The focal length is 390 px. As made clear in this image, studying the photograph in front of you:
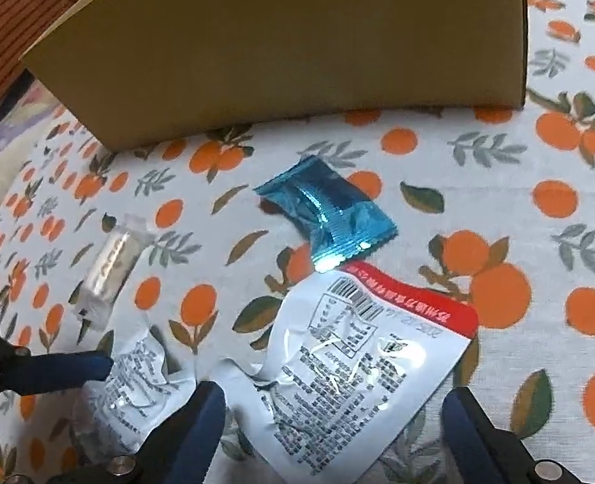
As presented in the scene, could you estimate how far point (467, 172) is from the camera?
16.3cm

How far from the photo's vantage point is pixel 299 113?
22.2 centimetres

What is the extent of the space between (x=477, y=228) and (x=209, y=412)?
12.1 cm

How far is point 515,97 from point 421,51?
0.05m

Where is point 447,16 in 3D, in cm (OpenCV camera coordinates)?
(6.1, -10.0, 14.0)

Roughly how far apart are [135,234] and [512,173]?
199mm

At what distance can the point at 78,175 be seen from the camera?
1.034 feet

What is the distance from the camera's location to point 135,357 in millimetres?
153

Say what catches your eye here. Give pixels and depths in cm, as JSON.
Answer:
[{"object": "teal packet", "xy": [327, 212], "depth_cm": 15.8}, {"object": "cardboard box", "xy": [316, 13], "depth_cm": 15.7}]

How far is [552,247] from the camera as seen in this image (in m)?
0.13

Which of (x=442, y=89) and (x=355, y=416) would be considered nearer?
(x=355, y=416)

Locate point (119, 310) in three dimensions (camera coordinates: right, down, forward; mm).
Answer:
(-100, 35, 200)

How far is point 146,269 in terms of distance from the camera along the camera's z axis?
0.681 feet

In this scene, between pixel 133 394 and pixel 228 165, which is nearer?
pixel 133 394

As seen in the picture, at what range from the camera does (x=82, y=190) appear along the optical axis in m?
0.30

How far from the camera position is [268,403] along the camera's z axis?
0.13 metres

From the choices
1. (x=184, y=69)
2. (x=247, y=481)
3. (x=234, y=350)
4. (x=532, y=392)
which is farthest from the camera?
(x=184, y=69)

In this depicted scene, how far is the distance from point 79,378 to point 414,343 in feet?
0.51
